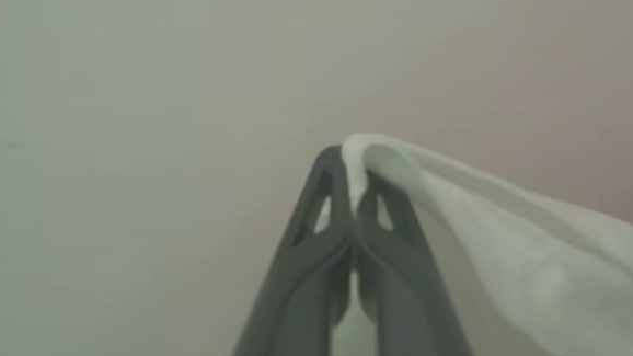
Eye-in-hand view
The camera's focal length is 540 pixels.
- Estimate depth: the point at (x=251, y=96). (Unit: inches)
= 13.1
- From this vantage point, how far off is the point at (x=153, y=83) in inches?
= 12.5
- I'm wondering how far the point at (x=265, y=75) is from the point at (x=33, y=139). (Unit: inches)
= 5.3
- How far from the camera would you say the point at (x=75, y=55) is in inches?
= 12.0
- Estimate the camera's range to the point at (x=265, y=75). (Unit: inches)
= 13.0
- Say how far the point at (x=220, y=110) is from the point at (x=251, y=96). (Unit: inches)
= 0.8
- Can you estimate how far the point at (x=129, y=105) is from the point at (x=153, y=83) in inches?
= 0.7
